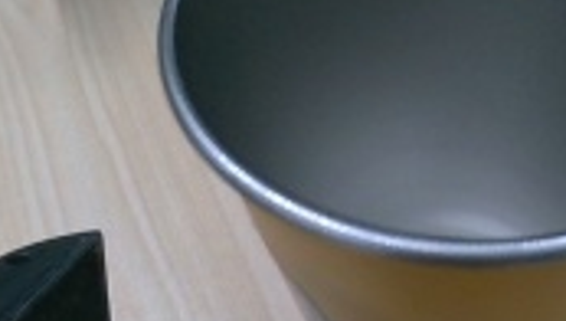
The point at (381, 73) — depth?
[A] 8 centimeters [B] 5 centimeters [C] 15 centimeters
C

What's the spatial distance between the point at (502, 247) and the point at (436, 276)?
1 centimeter

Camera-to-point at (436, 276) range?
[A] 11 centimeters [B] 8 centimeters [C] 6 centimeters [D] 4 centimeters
B

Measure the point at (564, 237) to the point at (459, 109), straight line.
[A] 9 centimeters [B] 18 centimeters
A

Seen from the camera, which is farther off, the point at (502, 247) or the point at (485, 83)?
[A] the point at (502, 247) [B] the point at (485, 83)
B

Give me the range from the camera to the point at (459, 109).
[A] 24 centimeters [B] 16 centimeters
B

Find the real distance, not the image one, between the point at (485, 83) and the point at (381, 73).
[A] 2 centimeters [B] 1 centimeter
A

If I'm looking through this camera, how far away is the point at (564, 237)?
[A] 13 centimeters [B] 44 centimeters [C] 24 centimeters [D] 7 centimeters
D

